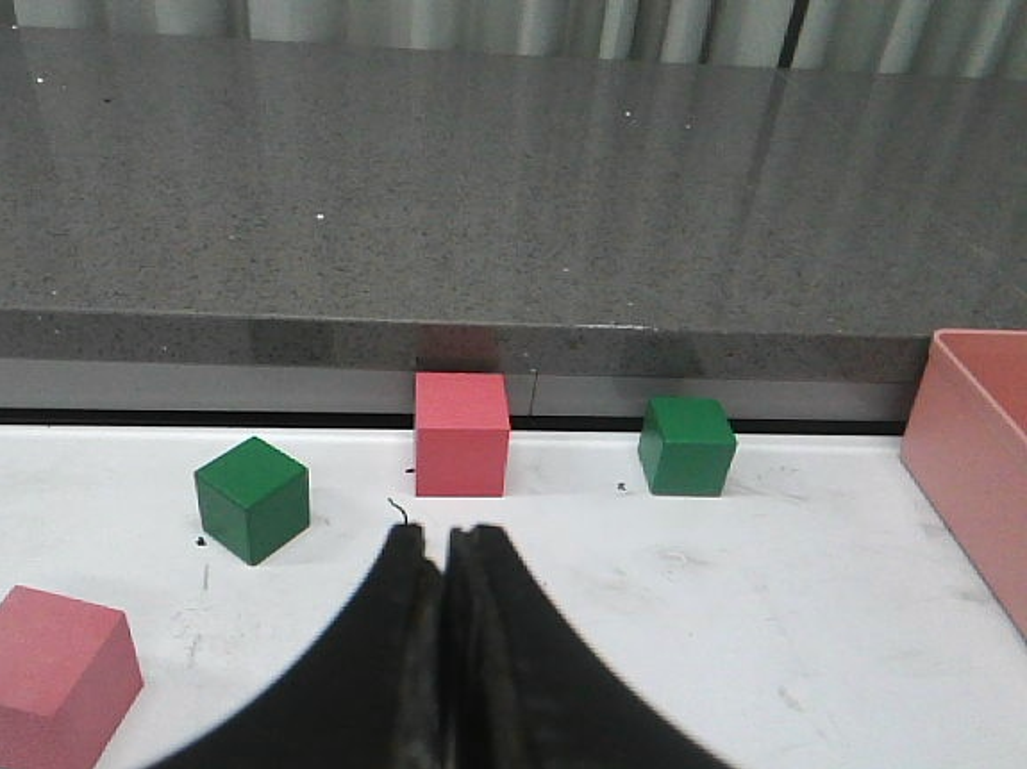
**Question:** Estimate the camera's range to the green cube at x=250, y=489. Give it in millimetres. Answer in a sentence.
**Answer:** As far as I can tell, the green cube at x=250, y=489 is 509 millimetres from the camera.

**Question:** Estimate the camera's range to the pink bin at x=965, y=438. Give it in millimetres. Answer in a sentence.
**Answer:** As far as I can tell, the pink bin at x=965, y=438 is 561 millimetres from the camera.

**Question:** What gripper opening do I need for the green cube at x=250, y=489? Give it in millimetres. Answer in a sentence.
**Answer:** The estimated width of the green cube at x=250, y=489 is 71 millimetres.

